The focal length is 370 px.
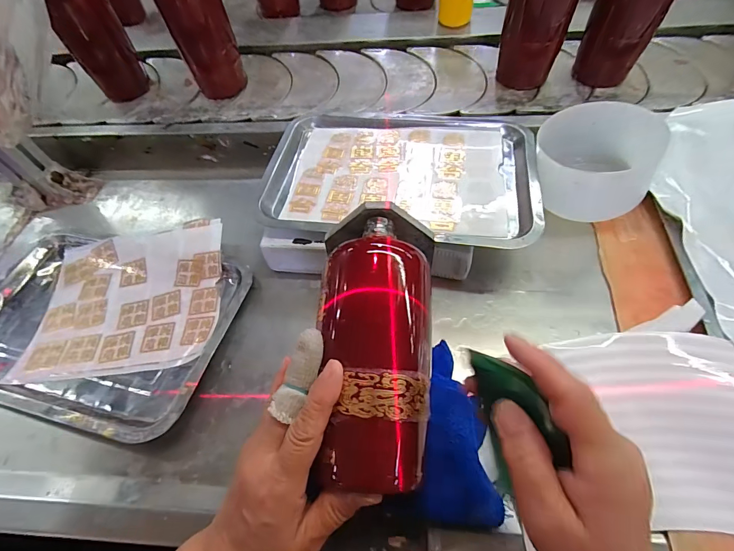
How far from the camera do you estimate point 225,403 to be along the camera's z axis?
0.35 meters

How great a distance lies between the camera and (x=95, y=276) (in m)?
0.44

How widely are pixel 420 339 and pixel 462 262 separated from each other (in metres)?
0.14

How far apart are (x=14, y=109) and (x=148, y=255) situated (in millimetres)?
178

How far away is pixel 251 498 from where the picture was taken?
22.2 centimetres

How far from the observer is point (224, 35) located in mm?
541

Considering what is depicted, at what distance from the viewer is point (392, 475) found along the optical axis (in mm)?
232

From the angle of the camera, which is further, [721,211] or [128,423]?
[721,211]

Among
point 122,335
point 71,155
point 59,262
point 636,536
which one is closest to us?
point 636,536

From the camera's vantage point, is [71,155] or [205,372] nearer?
[205,372]

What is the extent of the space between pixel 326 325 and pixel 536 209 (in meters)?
0.25

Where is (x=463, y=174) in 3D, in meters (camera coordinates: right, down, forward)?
(0.112, -0.117, 0.433)

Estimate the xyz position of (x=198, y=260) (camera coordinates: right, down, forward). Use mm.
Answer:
(-195, -17, 430)

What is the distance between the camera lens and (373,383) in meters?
0.23

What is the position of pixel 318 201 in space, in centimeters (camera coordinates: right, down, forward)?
(-5.5, -8.4, 42.2)

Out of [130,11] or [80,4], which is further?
[130,11]

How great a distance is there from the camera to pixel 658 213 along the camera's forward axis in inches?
16.59

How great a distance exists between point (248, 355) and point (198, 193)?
0.26m

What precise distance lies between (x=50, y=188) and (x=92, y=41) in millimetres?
224

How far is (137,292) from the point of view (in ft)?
1.40

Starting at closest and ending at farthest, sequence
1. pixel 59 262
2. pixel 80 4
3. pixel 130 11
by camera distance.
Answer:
pixel 59 262, pixel 80 4, pixel 130 11

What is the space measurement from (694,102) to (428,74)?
367mm

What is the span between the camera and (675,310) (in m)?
0.35
